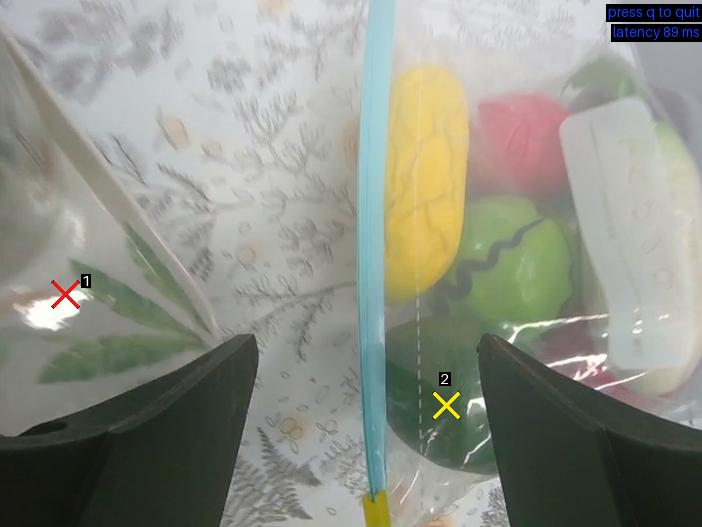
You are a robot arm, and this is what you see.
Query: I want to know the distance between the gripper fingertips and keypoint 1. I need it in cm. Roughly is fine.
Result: Distance from the fingertips to keypoint 1: 14 centimetres.
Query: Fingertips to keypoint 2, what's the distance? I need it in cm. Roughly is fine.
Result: Straight-line range from the fingertips to keypoint 2: 6 centimetres.
